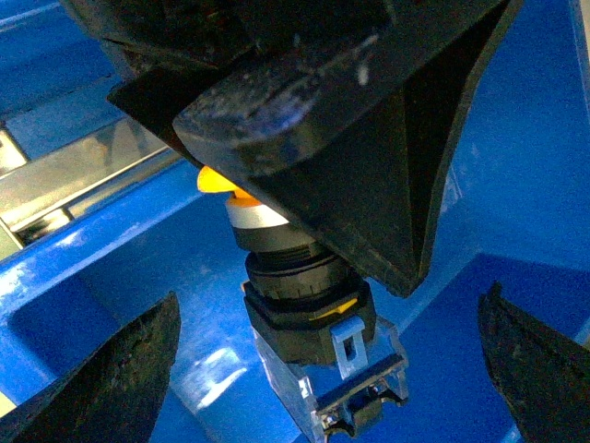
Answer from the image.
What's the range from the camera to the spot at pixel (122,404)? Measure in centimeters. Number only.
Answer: 7.5
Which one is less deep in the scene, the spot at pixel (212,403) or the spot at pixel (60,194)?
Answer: spot at pixel (60,194)
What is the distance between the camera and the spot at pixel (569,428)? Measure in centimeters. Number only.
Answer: 7.2
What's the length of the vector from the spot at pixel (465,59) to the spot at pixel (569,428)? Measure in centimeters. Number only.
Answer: 7.5
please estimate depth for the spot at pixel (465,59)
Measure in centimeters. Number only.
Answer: 7.0
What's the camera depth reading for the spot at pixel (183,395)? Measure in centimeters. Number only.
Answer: 33.9
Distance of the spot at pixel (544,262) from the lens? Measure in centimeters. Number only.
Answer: 43.1
